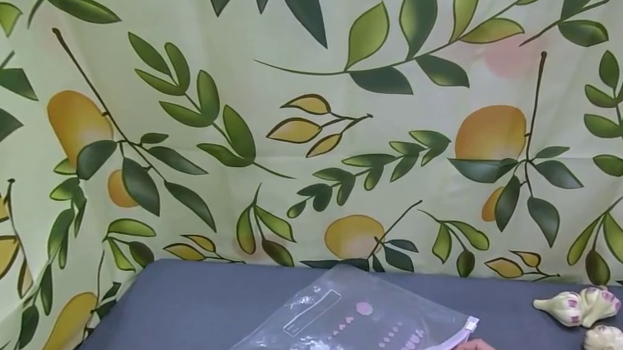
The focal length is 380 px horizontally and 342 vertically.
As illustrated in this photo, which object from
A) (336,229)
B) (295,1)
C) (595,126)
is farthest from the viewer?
(336,229)

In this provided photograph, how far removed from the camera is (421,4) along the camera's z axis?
17.84 inches

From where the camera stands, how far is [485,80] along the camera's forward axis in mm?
492

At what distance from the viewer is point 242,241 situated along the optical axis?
2.390 ft

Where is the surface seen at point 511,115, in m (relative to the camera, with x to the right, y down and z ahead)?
(0.274, -0.091, 0.496)

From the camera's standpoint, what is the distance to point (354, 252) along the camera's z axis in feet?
2.343

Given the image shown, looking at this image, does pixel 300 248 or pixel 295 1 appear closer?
pixel 295 1

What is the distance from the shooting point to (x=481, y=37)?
1.522 feet

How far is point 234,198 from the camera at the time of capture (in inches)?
26.36

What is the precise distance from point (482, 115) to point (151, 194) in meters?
0.559

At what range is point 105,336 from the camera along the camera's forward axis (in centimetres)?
61.4

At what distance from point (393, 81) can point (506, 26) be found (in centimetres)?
15.5

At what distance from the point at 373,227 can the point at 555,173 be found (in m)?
0.320

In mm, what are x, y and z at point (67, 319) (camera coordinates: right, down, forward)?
(-306, 205, 521)

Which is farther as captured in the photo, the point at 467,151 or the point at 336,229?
the point at 336,229

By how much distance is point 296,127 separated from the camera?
0.569m

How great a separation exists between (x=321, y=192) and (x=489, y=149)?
0.914 ft

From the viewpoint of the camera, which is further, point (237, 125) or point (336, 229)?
point (336, 229)

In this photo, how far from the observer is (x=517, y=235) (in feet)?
2.099

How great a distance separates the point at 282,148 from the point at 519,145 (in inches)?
13.97

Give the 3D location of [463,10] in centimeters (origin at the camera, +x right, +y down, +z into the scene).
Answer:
(18.4, -22.1, 45.2)

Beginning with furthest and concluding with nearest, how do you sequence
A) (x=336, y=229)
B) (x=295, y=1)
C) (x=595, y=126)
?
1. (x=336, y=229)
2. (x=595, y=126)
3. (x=295, y=1)

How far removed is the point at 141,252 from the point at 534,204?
28.19 inches
